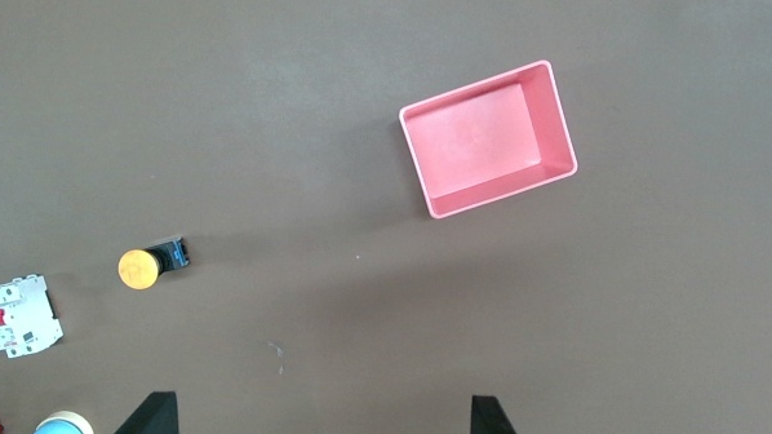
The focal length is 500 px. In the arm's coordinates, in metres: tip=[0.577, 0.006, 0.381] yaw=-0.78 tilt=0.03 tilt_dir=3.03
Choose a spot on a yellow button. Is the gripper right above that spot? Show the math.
Yellow button: at (140, 269)
Going straight down, the gripper lands at: (357, 233)
Offset right in the picture ≈ -0.207 m
Offset up in the picture ≈ -0.020 m
Picture right, in the arm's axes = (cos(yaw), sin(yaw)) = (cos(-0.78), sin(-0.78)) = (0.711, -0.703)
Picture up, in the arm's axes = (-sin(yaw), cos(yaw)) = (0.703, 0.711)
Move = offset right × picture right + offset up × picture up = -0.207 × (0.711, -0.703) + (-0.020) × (0.703, 0.711) = (-0.161, 0.131) m
New position = tip + move = (0.577, 0.006) + (-0.161, 0.131) = (0.416, 0.137) m
Length of the move = √((-0.161)² + 0.131²) = 0.208 m
Lined up (within 0.02 m)? 0.208 ≥ 0.02, so no
